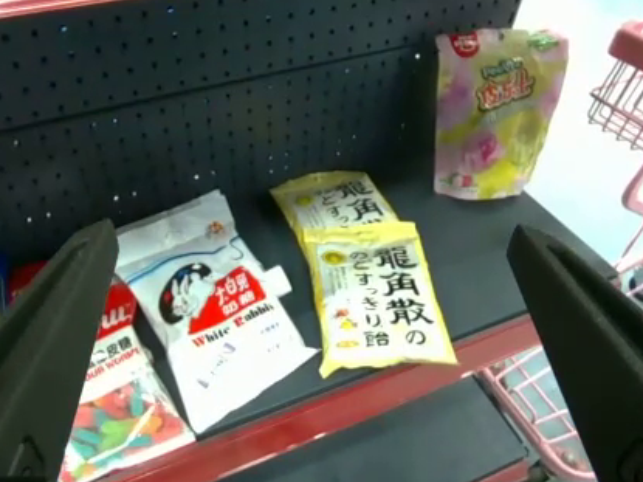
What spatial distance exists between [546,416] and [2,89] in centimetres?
102.4

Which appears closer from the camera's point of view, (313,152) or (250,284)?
(250,284)

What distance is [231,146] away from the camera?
0.597m

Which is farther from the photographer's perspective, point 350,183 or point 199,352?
point 350,183

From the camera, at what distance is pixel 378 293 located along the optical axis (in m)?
0.530

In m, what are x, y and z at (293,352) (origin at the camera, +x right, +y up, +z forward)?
(-0.027, -0.107, 0.482)

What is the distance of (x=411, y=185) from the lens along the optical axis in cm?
69.2

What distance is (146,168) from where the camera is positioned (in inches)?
22.16

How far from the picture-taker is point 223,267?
511 mm

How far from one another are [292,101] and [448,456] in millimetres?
607

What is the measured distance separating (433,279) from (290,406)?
0.724ft

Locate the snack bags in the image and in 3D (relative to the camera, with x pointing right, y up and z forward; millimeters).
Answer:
(380, 292), at (60, -54, 532)

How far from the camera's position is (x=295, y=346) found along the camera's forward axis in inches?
19.09

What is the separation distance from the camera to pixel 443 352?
49.2 cm

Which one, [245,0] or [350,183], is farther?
[350,183]

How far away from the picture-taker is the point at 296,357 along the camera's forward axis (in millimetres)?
482

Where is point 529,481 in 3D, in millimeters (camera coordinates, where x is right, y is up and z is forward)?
(356, -415, 887)

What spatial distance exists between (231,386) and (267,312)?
7.9 cm
